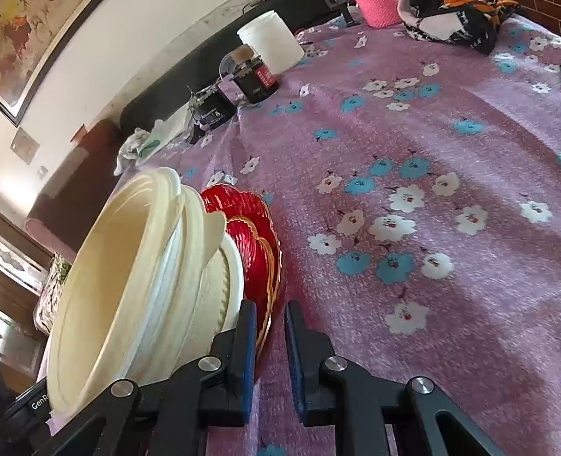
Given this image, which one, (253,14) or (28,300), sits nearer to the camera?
(253,14)

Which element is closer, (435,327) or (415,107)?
(435,327)

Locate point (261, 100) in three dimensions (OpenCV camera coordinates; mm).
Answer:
(-28, -202, 418)

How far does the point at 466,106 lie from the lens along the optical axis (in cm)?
18.8

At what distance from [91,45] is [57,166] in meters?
1.203

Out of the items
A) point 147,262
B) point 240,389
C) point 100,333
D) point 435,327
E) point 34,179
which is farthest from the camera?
point 34,179

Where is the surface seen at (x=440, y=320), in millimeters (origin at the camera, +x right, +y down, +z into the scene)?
(80, 45, 119)

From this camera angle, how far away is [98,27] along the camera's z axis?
1.202m

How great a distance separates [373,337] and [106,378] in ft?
0.407

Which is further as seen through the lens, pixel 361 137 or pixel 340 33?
pixel 340 33

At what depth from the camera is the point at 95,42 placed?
1277mm

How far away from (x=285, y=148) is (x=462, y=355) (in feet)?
0.806

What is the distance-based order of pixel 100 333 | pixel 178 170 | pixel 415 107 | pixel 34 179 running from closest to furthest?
1. pixel 100 333
2. pixel 415 107
3. pixel 178 170
4. pixel 34 179

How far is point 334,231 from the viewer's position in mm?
192

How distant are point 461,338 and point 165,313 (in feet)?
0.426

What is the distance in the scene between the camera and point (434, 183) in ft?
0.552

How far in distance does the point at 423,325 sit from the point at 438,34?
33.3 centimetres

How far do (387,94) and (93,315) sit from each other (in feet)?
1.067

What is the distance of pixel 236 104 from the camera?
0.459 m

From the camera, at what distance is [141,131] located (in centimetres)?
66.2

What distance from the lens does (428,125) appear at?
0.652 ft

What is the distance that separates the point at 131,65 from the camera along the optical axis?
1464mm

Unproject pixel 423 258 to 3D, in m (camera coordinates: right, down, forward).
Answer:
(0.080, 0.017, 0.144)
